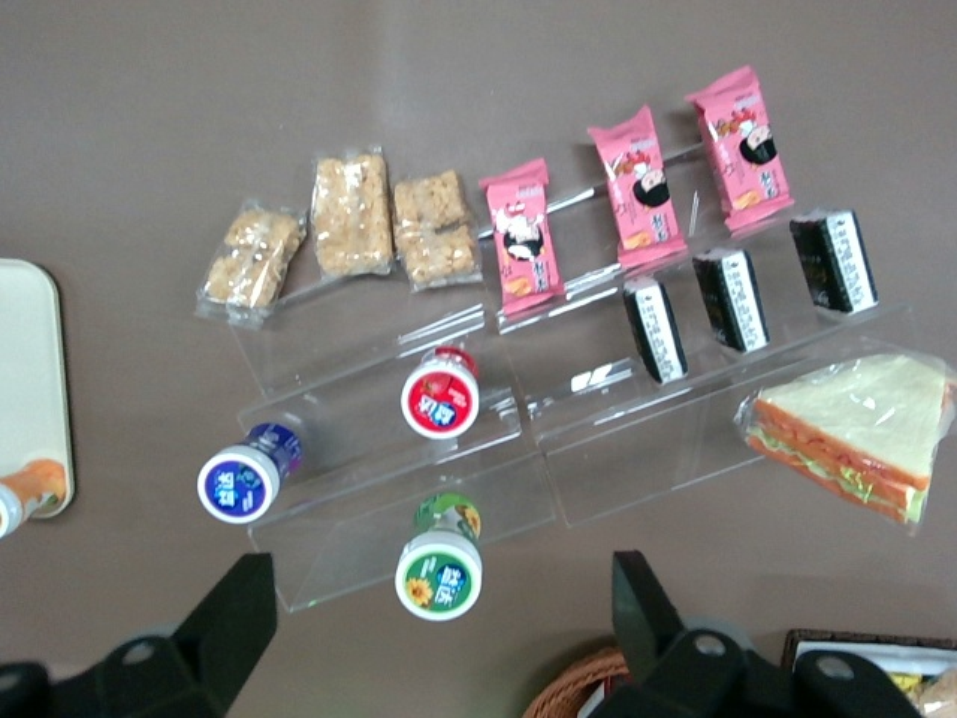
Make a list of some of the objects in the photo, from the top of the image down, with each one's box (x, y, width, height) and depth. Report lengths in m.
pink snack package: [686, 66, 108, 166]; 0.470 m
pink snack package: [588, 106, 98, 163]; 0.474 m
clear acrylic display stand: [233, 145, 681, 465]; 0.578 m
pink snack package: [480, 159, 84, 157]; 0.482 m
white tray: [0, 259, 75, 259]; 0.584 m
wrapped sandwich: [736, 353, 218, 171]; 0.351 m
orange label white bottle: [0, 459, 67, 78]; 0.568 m
brown wicker basket: [523, 648, 105, 70]; 0.592 m

